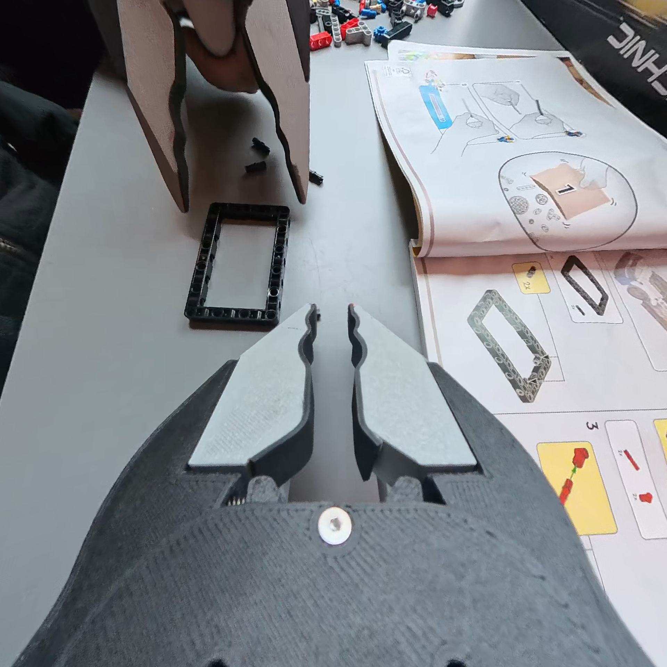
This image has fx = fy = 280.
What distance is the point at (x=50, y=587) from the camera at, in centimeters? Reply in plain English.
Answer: Its depth is about 12.8 cm.
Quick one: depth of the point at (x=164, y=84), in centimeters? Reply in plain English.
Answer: It's about 15.2 cm away.
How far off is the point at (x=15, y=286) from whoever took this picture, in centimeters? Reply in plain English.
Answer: Roughly 18.3 cm from the viewpoint.
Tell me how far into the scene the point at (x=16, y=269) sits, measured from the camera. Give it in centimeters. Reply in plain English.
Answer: It's about 18.4 cm away.
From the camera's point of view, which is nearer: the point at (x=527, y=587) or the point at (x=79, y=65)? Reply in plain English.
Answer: Going with the point at (x=527, y=587).
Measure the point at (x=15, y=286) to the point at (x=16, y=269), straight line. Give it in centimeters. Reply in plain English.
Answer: Just about 1.1 cm.
